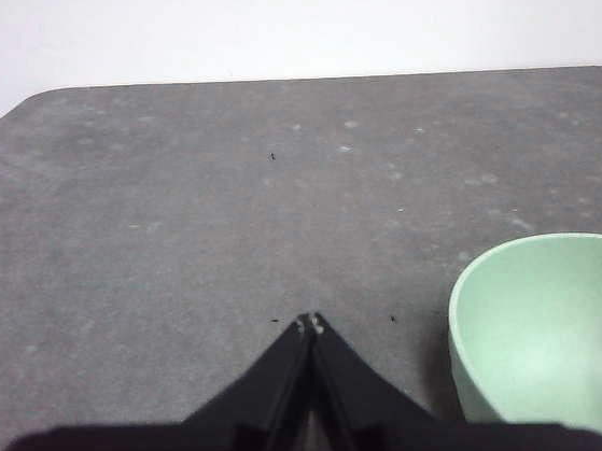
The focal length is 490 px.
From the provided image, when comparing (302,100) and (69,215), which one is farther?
(302,100)

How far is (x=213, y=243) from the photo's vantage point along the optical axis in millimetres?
381

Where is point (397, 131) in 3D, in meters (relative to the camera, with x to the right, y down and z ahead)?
(0.113, -0.109, 0.569)

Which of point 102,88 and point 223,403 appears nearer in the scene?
point 223,403

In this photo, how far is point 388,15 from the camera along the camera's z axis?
73.2 cm

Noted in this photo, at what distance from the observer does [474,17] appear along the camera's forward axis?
73.9 centimetres

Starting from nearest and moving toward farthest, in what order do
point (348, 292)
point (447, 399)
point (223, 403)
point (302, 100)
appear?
point (223, 403)
point (447, 399)
point (348, 292)
point (302, 100)

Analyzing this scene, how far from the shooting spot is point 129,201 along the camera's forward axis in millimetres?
443

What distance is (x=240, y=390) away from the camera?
3.53 inches

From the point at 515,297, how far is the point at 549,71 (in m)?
0.641

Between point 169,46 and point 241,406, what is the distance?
2.439ft

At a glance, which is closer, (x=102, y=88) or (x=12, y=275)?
(x=12, y=275)

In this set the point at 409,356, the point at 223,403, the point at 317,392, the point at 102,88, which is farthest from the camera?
the point at 102,88

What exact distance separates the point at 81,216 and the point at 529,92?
1.930 feet

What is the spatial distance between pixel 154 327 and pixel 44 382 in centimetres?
6.4

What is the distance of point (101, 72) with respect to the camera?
2.470 feet

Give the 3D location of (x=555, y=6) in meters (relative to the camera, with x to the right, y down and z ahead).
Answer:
(0.382, -0.329, 0.735)

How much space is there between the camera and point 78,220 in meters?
0.417

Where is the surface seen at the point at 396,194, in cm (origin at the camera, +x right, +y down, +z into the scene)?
(8.7, -2.8, 44.1)

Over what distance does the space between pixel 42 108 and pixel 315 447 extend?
0.630 metres

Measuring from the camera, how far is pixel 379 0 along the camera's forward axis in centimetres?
72.1

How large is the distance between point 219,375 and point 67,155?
0.369 m

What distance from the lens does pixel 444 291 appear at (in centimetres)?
32.5
